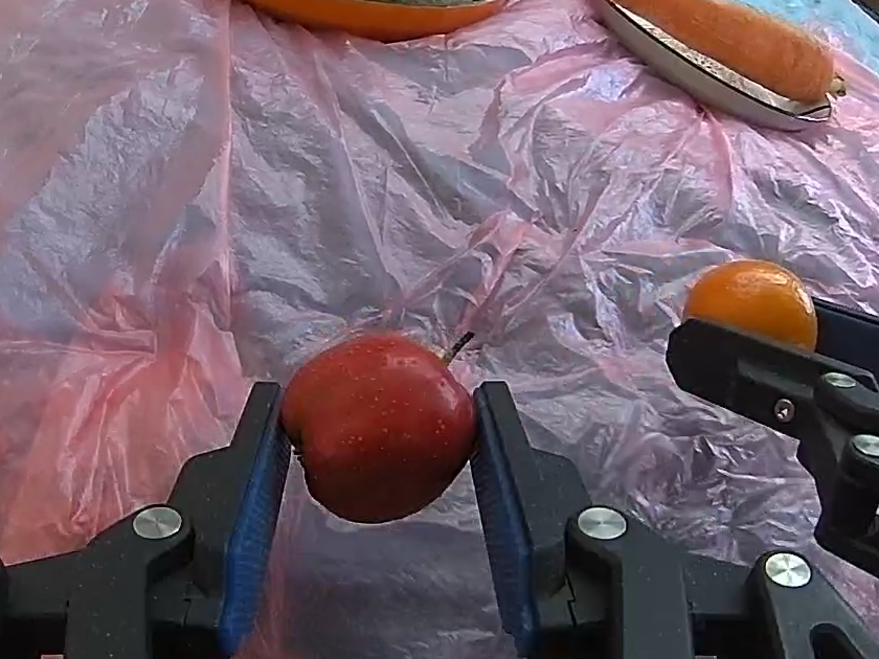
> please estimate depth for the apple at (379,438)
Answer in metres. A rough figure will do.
0.10
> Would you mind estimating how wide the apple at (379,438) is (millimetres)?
32
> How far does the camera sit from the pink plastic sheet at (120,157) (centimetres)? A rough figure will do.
19
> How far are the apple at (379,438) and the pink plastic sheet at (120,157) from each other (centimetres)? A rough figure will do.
14
